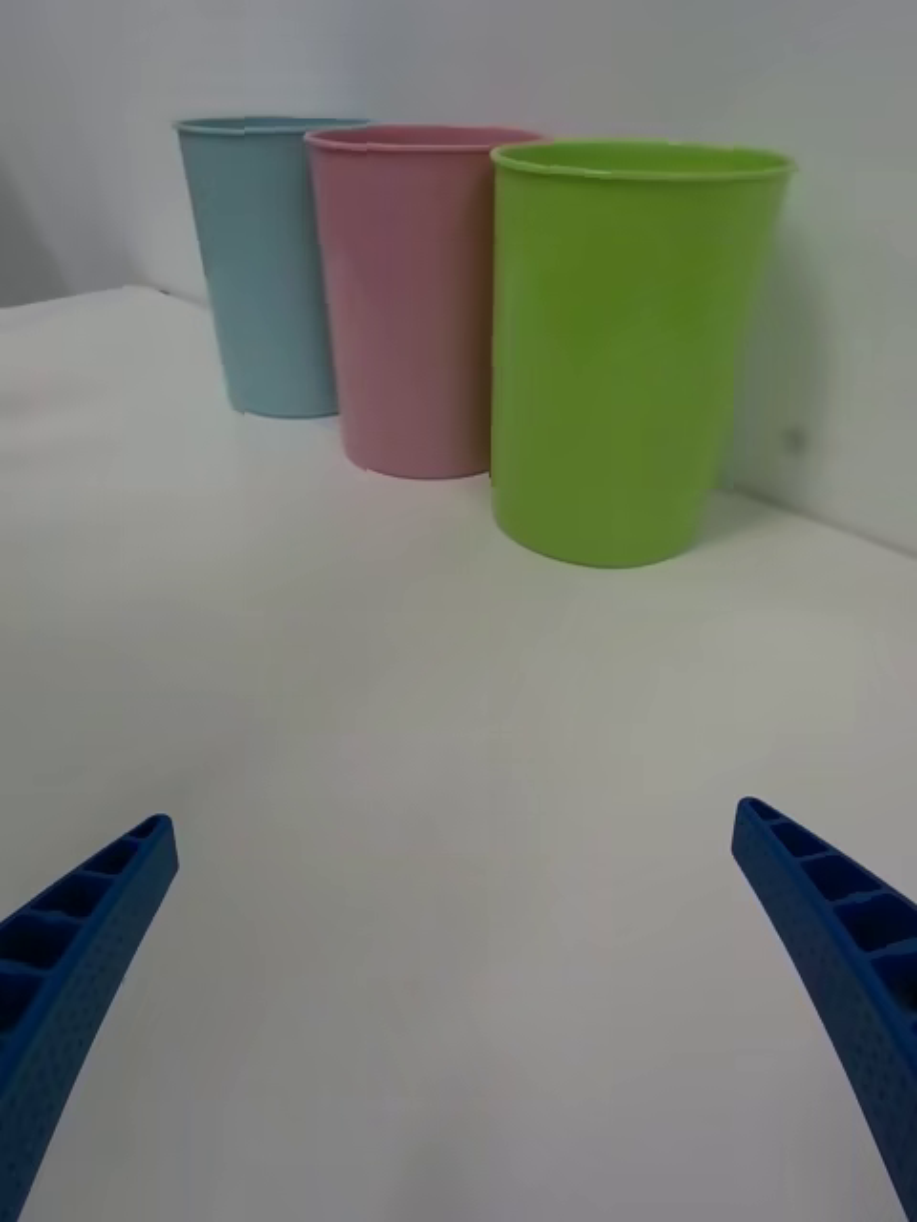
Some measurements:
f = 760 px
check: width of the lime green bin at column 619, row 308 < 70 millimeters? Answer: no
Length of the lime green bin at column 619, row 308 (longest side) (mm)? Answer: Looks like 259 millimeters.
